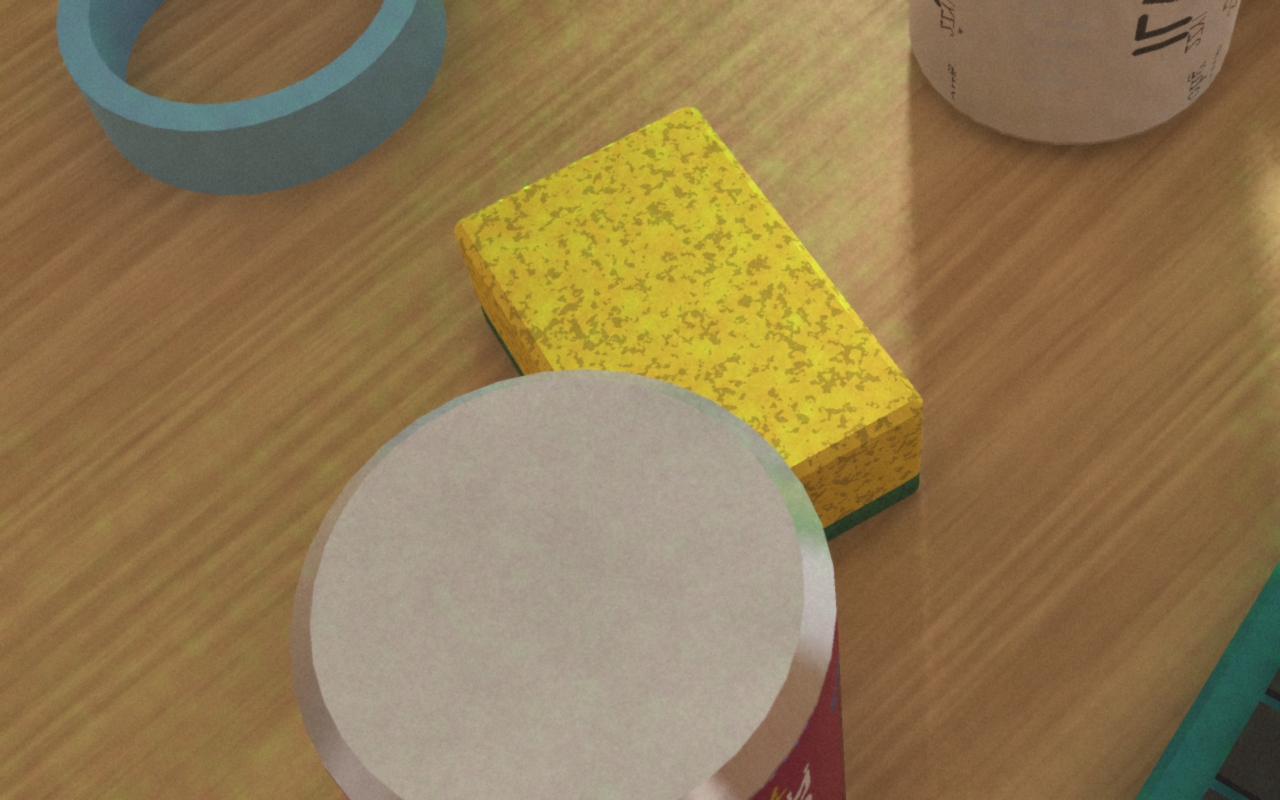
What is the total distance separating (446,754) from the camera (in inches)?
8.40

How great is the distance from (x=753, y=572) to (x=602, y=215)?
0.468 feet

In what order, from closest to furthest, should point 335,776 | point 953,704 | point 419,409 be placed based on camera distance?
point 335,776, point 953,704, point 419,409

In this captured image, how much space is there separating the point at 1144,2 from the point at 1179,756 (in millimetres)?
151

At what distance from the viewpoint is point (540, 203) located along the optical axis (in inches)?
13.86

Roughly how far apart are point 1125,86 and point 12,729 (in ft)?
0.89

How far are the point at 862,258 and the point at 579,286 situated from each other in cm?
7.3

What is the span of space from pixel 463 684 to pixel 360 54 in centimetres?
21.7

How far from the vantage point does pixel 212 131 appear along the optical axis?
1.276 feet

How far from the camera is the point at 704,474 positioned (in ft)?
0.75

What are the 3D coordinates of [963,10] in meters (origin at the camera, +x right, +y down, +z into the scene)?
(0.070, -0.084, 0.363)

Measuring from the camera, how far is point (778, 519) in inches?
8.85

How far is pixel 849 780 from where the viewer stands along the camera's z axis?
1.042ft

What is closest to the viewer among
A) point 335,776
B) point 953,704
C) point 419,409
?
point 335,776

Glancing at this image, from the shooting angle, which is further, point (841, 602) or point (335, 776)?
point (841, 602)

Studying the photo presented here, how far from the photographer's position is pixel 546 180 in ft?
1.17

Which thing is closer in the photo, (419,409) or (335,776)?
(335,776)

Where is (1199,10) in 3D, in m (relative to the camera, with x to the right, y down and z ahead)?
(0.117, -0.081, 0.354)

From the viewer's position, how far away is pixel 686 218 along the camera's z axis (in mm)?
346

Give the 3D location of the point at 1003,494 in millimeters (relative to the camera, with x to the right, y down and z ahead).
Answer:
(74, 19, 344)

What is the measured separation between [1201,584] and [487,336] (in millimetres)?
160

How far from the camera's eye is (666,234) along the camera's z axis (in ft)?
1.13
